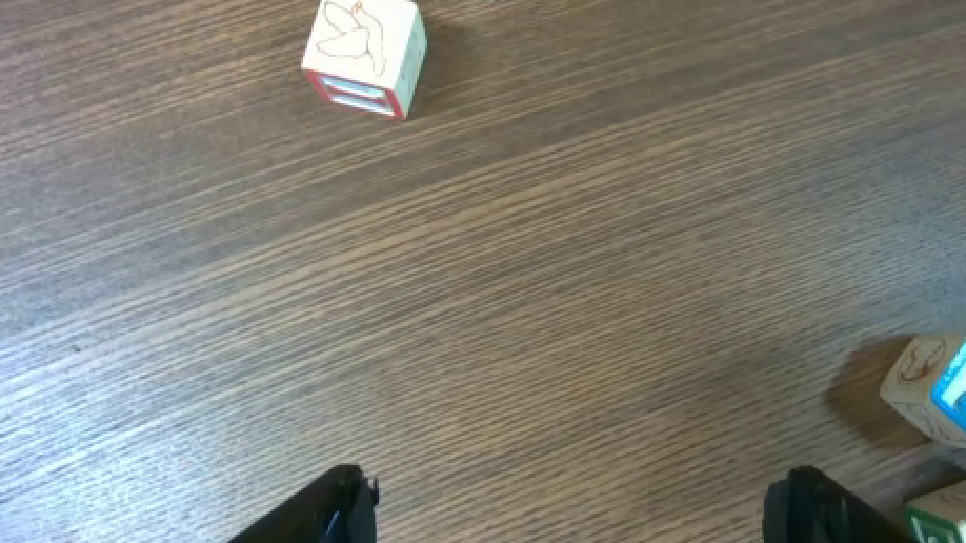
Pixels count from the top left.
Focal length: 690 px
Can you tell me if the blue-faced cube @ (x=958, y=388) is right or left of the pale cube @ (x=365, y=45) in this shot?
right

If the gripper has to avoid the pale cube @ (x=365, y=45), which way should it move vertically in the image, up or down?
down

Which way, up or down in the image, would the pale cube @ (x=365, y=45) have to slide to end up at the blue-faced cube @ (x=958, y=388)?
down

